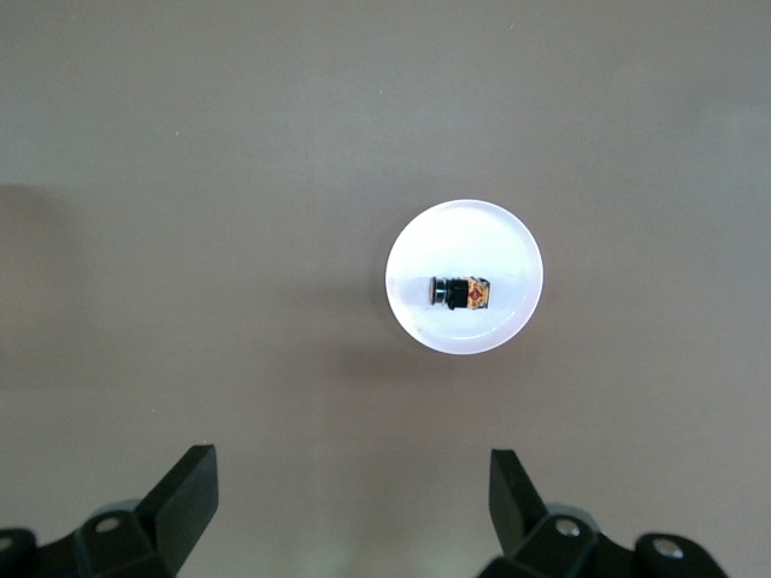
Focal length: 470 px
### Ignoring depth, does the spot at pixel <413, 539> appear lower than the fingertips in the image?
Yes.

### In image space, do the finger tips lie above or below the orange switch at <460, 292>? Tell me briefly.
The finger tips appear below the orange switch at <460, 292> in the 2D image.

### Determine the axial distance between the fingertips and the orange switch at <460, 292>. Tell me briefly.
The approach-axis offset between the TCP and the orange switch at <460, 292> is 38.2 cm.

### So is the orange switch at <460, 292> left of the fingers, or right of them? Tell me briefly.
To line up with the orange switch at <460, 292>, the gripper must shift right.

